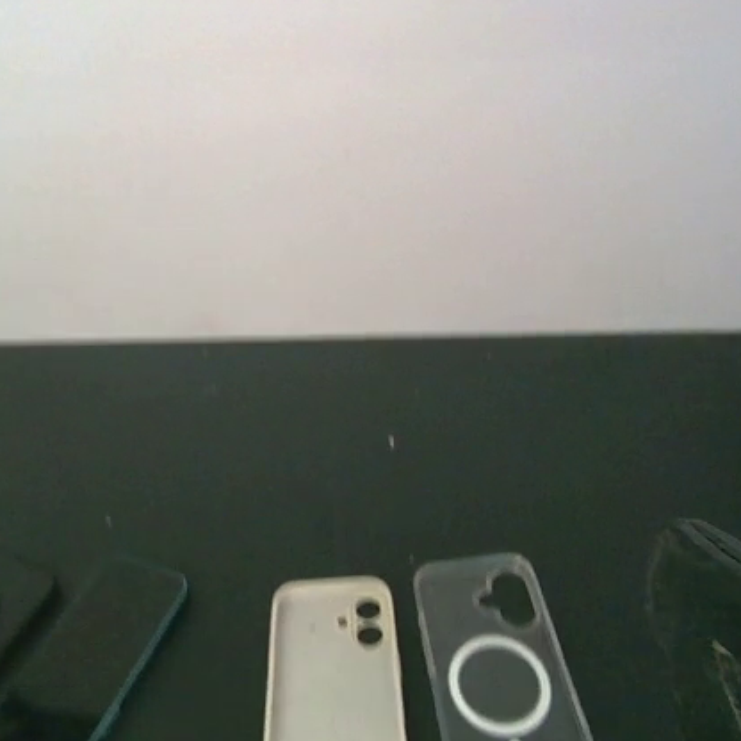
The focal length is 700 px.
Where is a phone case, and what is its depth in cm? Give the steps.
Pixel: (333, 683)
Opposite edges: (269, 660), (398, 660)
Size in the image = 398 − 269 = 129 px
Real size ≈ 7.6 cm
Distance = focal length × real size ÷ size in the image = 700 × 7.6 ÷ 129 = 41.2 cm
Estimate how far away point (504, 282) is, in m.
0.623
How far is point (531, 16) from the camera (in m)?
0.492
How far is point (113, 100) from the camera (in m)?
0.577
